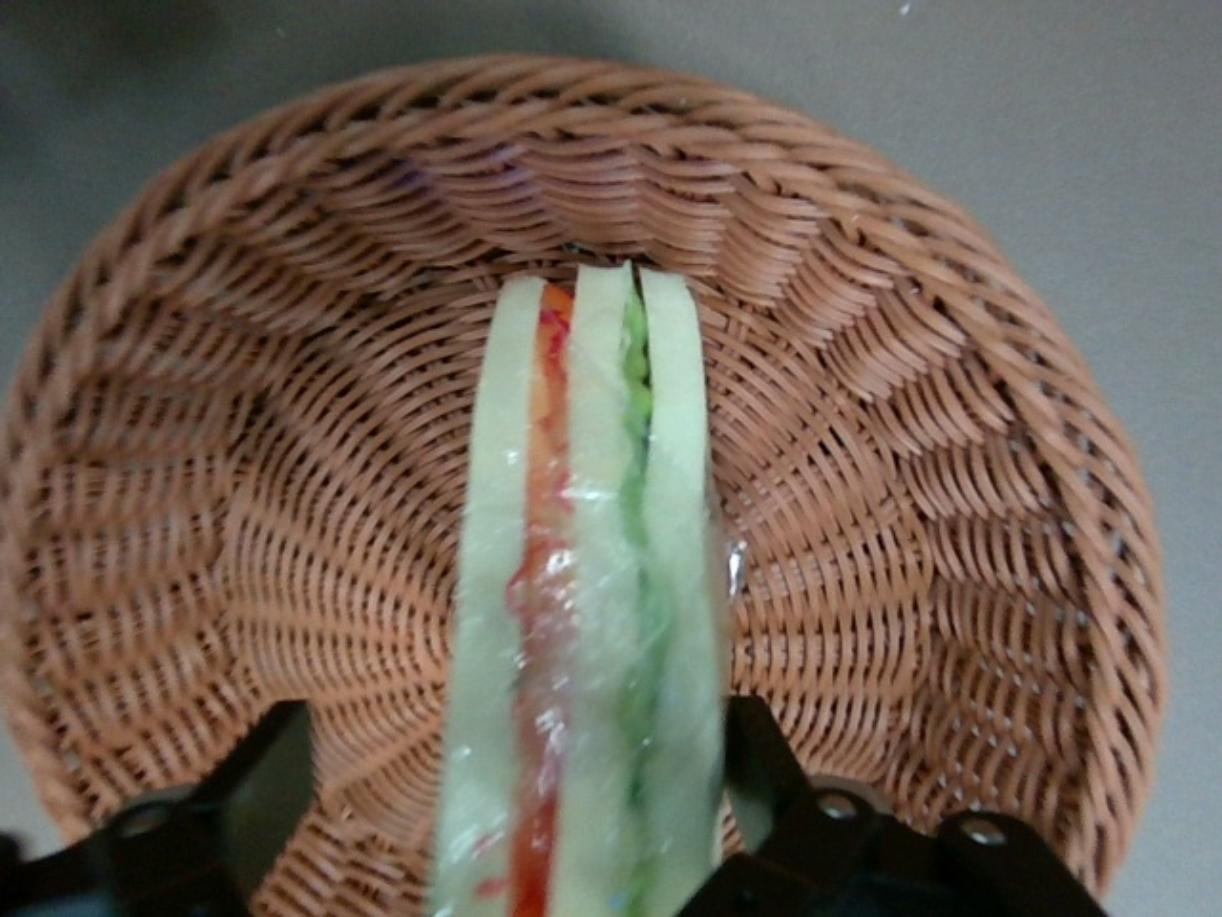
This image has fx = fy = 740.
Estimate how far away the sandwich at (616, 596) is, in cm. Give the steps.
Actual span ≈ 5.7 cm
Edge pixels: (456, 582), (730, 607)
Span in the image = √((730 − 456)² + (607 − 582)²) = 275 px
Distance = focal length × actual span / span in the image = 740 × 5.7 / 275 = 15.3 cm
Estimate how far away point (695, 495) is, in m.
0.16
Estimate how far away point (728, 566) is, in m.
0.22
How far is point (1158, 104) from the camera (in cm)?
18.9
